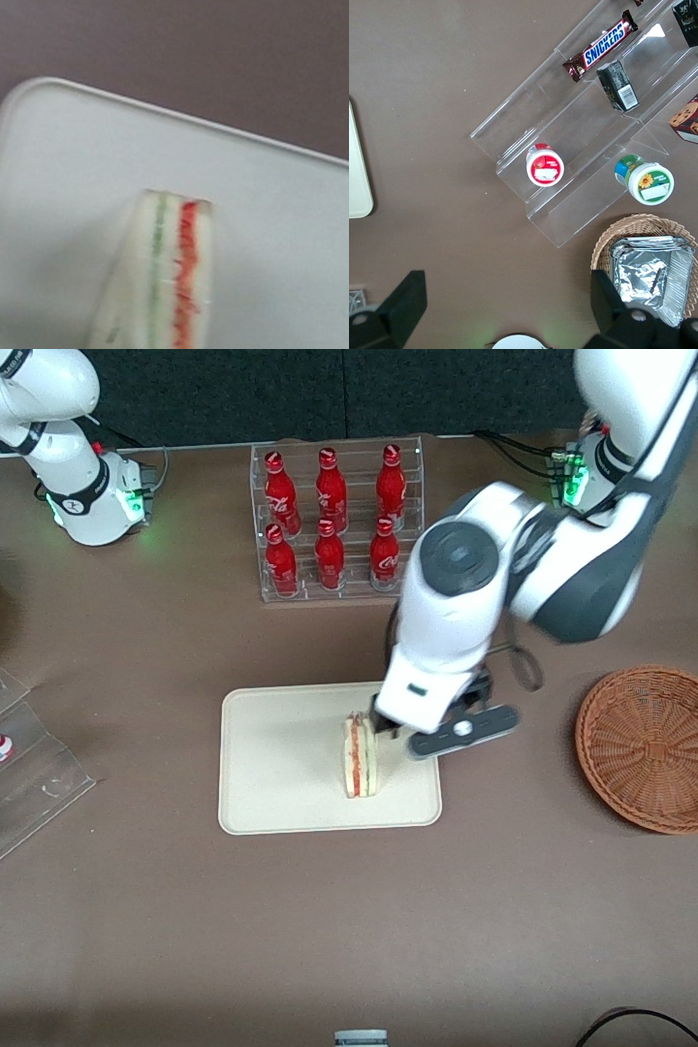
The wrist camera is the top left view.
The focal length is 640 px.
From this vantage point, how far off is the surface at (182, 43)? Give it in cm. 44.6 cm
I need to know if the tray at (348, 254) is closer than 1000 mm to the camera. yep
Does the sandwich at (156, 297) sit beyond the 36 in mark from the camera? nope
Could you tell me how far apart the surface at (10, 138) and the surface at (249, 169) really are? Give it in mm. 168 mm
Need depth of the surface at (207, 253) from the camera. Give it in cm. 45.0 cm
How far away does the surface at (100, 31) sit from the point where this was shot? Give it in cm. 43.3 cm
